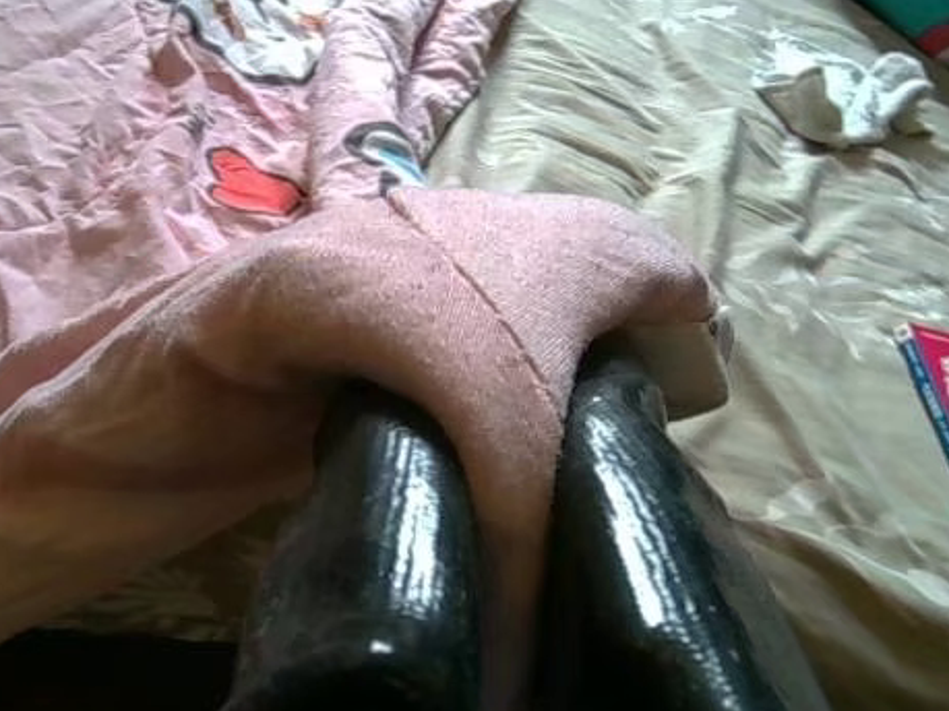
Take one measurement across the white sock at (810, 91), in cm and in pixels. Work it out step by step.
Physical size ≈ 16.1 cm
Edges: (752, 83), (916, 108)
Apparent size = √((916 − 752)² + (108 − 83)²) = 166 px
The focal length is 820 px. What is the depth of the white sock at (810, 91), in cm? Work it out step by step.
Depth = focal length × physical size ÷ apparent size = 820 × 16.1 ÷ 166 = 79.5 cm
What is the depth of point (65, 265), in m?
0.450
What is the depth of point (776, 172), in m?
0.691
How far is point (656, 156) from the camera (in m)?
0.652
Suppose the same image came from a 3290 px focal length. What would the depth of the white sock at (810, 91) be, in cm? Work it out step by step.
Depth = focal length × physical size ÷ apparent size = 3290 × 16.1 ÷ 166 = 319.1 cm
